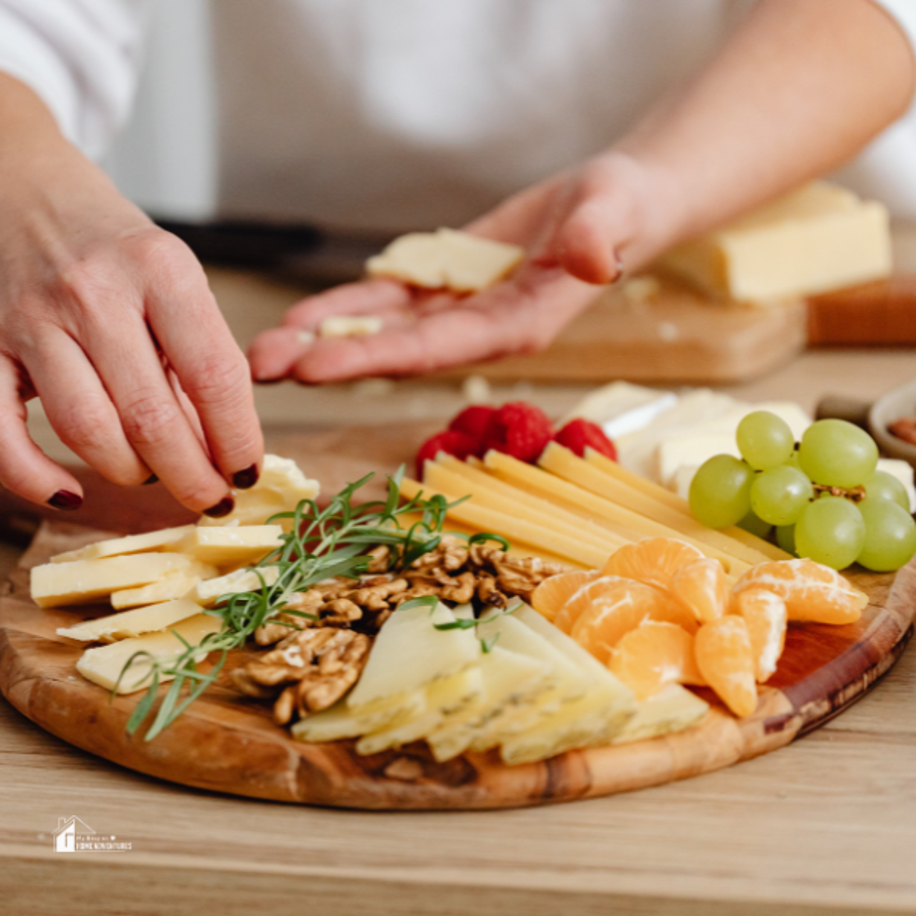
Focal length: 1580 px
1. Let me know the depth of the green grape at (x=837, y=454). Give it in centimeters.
57.1
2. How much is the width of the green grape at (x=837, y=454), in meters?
0.024
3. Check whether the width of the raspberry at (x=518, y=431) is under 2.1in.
Yes.
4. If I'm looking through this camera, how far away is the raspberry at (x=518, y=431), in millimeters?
665
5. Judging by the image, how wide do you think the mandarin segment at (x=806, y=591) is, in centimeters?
2.0
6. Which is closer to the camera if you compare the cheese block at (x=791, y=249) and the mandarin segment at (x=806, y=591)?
mandarin segment
